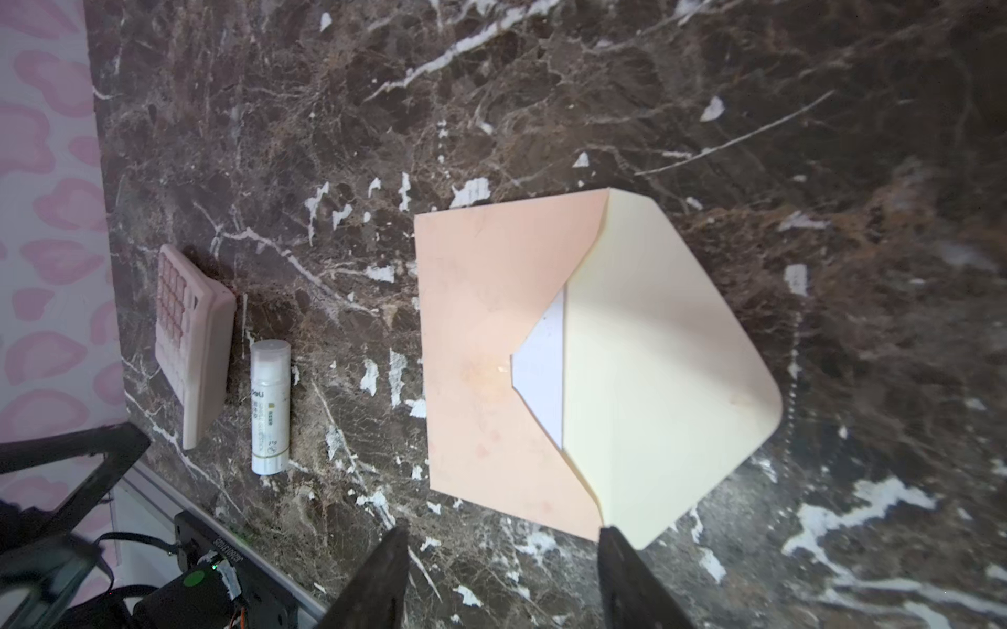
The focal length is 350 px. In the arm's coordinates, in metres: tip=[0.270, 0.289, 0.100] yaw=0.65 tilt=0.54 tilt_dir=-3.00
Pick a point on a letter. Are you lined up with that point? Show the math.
Letter: at (541, 365)
Going straight down, the gripper lands at: (582, 388)
Error right in the image ≈ -0.022 m
Error up in the image ≈ 0.008 m
Image right, in the arm's axes = (cos(yaw), sin(yaw)) = (cos(0.65), sin(0.65)) = (0.796, 0.605)
Image up, in the arm's axes = (-sin(yaw), cos(yaw)) = (-0.605, 0.796)
Move = error right × image right + error up × image up = -0.022 × (0.796, 0.605) + 0.008 × (-0.605, 0.796) = (-0.022, -0.007) m
Goal = tip + move = (0.270, 0.289) + (-0.022, -0.007) = (0.248, 0.282) m
Length of the move = √((-0.022)² + (-0.007)²) = 0.023 m
Lined up (within 0.02 m)? 0.023 ≥ 0.02, so no
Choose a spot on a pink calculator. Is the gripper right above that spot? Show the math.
Pink calculator: at (190, 344)
Going straight down, the gripper lands at: (582, 388)
Error right in the image ≈ -0.290 m
Error up in the image ≈ -0.006 m, ignoring height (the point only appears above the landing spot because of the viewpoint)
Image right, in the arm's axes = (cos(yaw), sin(yaw)) = (cos(0.65), sin(0.65)) = (0.796, 0.605)
Image up, in the arm's axes = (-sin(yaw), cos(yaw)) = (-0.605, 0.796)
Move = error right × image right + error up × image up = -0.290 × (0.796, 0.605) + (-0.006) × (-0.605, 0.796) = (-0.227, -0.180) m
Goal = tip + move = (0.270, 0.289) + (-0.227, -0.180) = (0.043, 0.109) m
Length of the move = √((-0.227)² + (-0.180)²) = 0.290 m
Lined up (within 0.02 m)? 0.290 ≥ 0.02, so no
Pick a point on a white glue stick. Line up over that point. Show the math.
White glue stick: at (268, 404)
Going straight down, the gripper lands at: (582, 388)
Error right in the image ≈ -0.227 m
Error up in the image ≈ -0.046 m
Image right, in the arm's axes = (cos(yaw), sin(yaw)) = (cos(0.65), sin(0.65)) = (0.796, 0.605)
Image up, in the arm's axes = (-sin(yaw), cos(yaw)) = (-0.605, 0.796)
Move = error right × image right + error up × image up = -0.227 × (0.796, 0.605) + (-0.046) × (-0.605, 0.796) = (-0.153, -0.174) m
Goal = tip + move = (0.270, 0.289) + (-0.153, -0.174) = (0.117, 0.115) m
Length of the move = √((-0.153)² + (-0.174)²) = 0.232 m
Lined up to begin with (within 0.02 m)? 0.232 ≥ 0.02, so no
